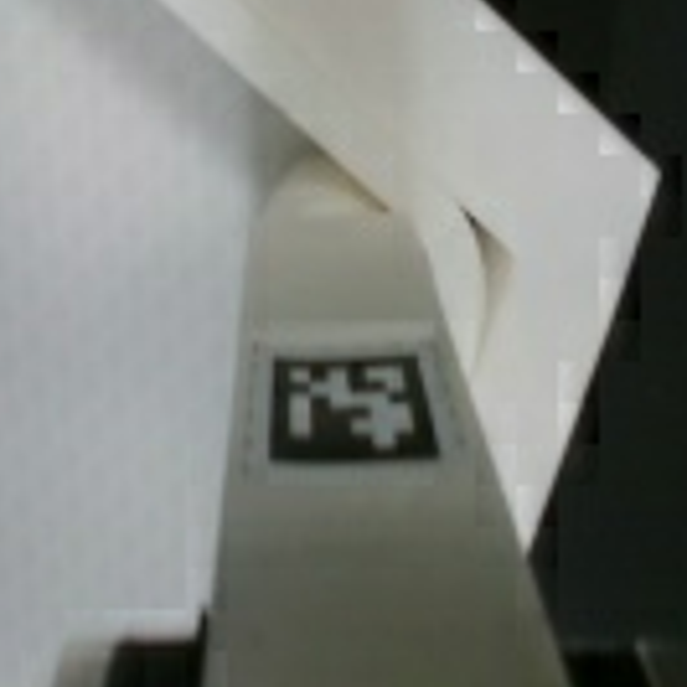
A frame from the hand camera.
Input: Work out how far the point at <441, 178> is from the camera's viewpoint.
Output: 0.157m.
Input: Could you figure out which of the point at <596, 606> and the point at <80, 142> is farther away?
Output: The point at <596, 606>.
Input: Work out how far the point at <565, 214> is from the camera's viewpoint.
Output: 0.158m.
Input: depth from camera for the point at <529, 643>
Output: 0.069m.
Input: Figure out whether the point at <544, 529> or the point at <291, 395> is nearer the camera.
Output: The point at <291, 395>.
